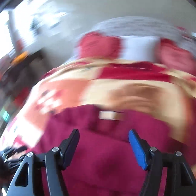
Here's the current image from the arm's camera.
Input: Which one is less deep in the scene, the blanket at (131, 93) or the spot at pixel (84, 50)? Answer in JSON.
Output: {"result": "blanket at (131, 93)"}
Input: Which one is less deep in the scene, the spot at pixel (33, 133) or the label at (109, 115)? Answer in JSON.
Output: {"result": "label at (109, 115)"}
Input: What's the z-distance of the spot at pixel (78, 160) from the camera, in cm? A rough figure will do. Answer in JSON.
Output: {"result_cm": 17}
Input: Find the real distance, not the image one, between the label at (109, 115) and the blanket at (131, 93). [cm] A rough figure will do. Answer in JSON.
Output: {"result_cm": 9}
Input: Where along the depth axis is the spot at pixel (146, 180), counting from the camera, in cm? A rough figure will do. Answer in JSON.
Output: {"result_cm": 3}
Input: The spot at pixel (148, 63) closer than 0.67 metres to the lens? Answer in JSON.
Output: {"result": true}
